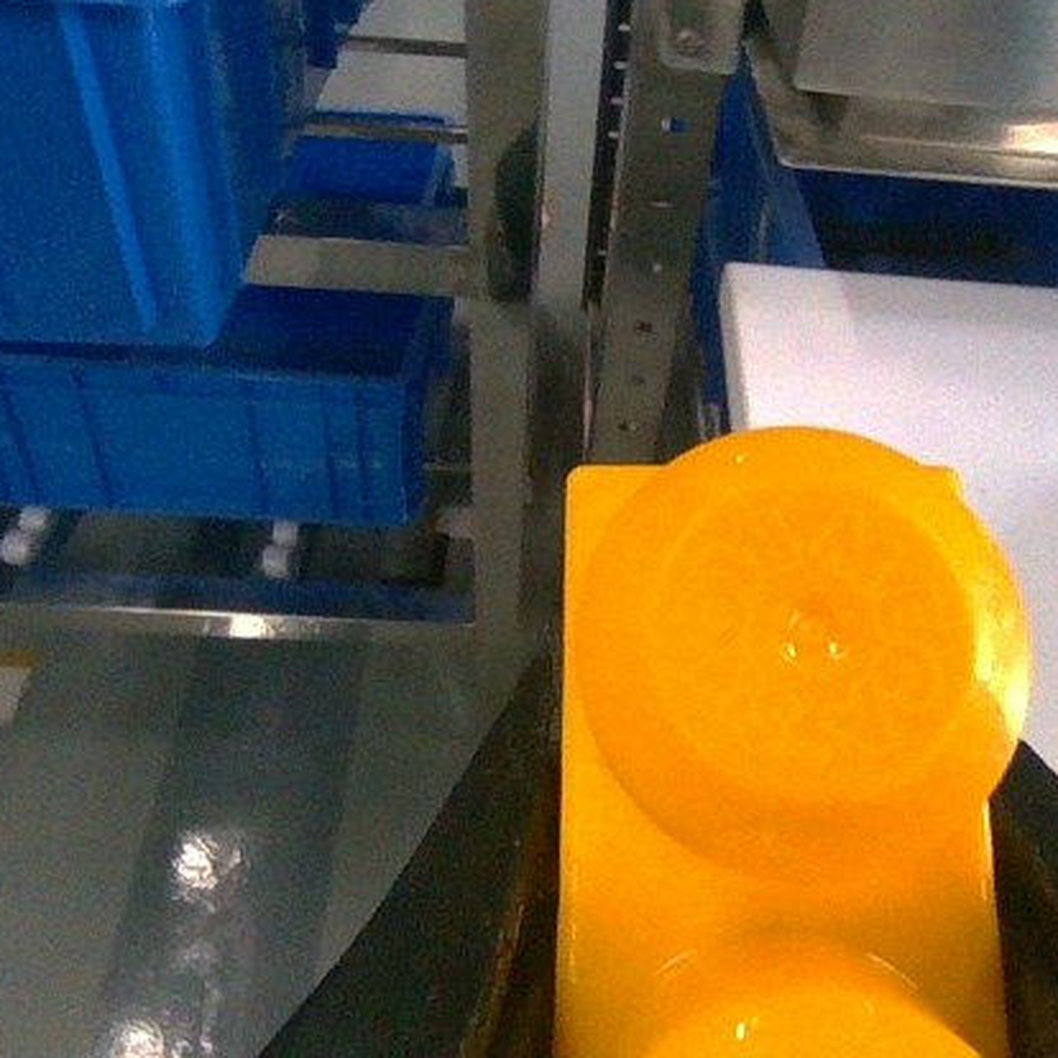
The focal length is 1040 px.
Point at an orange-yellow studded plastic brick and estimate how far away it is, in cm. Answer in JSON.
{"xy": [783, 727], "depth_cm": 6.4}
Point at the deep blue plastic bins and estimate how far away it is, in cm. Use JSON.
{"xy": [39, 111], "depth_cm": 38.9}
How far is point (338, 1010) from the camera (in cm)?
6.0
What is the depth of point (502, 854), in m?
0.068
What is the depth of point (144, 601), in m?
0.876
